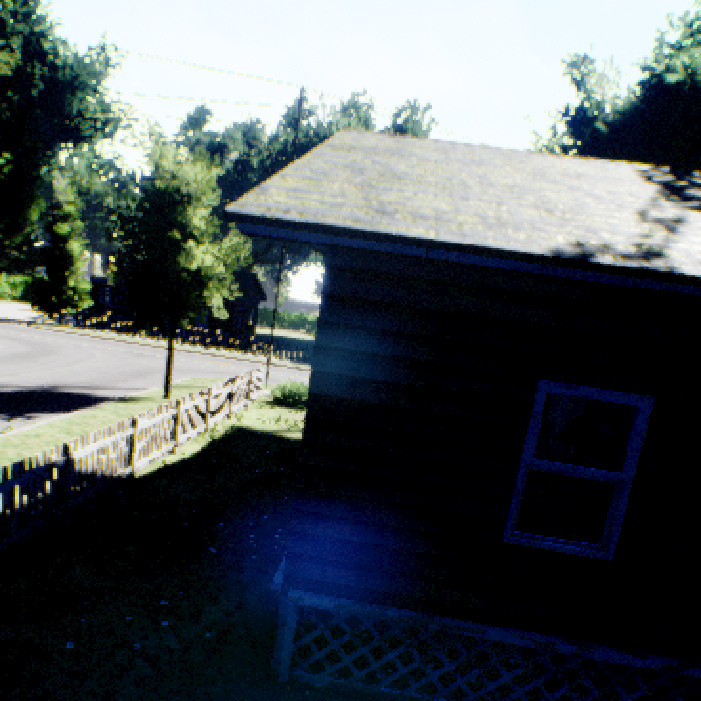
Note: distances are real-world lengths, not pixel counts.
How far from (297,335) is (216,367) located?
4167 centimetres

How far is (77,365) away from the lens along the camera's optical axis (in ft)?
82.8

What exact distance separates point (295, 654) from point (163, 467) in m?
7.79

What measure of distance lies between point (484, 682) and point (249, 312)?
180 ft

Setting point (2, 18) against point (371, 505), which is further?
point (2, 18)

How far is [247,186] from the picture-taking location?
6723 centimetres

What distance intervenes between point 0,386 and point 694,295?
19702 mm

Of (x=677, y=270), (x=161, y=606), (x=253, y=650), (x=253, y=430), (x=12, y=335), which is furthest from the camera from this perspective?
(x=12, y=335)

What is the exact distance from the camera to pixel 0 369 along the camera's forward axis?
21789 mm

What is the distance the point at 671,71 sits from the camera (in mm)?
66886

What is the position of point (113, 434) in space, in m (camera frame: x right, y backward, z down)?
(-4.35, -10.89, 1.57)

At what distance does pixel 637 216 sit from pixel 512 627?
4.12 metres

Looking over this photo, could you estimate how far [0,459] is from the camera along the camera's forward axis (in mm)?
11530

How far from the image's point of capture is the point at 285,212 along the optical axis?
460cm

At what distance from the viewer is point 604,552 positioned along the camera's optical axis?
5.74 m

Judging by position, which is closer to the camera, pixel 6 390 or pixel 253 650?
pixel 253 650

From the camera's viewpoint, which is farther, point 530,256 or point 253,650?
point 253,650

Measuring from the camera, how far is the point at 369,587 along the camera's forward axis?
19.3 feet

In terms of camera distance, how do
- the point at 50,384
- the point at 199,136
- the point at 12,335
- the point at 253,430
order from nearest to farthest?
the point at 253,430 < the point at 50,384 < the point at 12,335 < the point at 199,136

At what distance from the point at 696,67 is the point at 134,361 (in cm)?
5985

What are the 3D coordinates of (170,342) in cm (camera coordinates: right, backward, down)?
(-599, -2027, -14)

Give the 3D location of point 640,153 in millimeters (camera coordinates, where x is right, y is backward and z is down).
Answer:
(28255, -64998, -18598)

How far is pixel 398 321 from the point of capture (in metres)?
5.74
